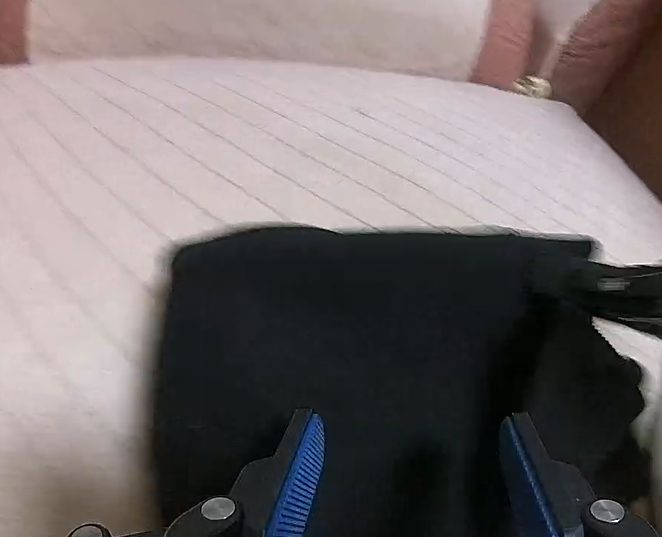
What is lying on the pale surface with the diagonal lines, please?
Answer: A piece of black fabric
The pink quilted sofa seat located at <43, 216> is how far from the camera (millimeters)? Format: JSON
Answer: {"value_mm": 269}
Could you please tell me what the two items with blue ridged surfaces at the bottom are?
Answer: They are the fingers of a gripper.
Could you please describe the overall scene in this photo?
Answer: A piece of black fabric lies on a pale pink padded surface with diagonal stitched lines, with darker pink trim visible at the back. Two gripper fingers with blue ridged pads reach in from the bottom edge. Another dark, gripper-like tool touches the fabric from the right, and parts of the image are blurry.
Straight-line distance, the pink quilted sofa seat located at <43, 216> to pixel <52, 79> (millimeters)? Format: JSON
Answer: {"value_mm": 265}
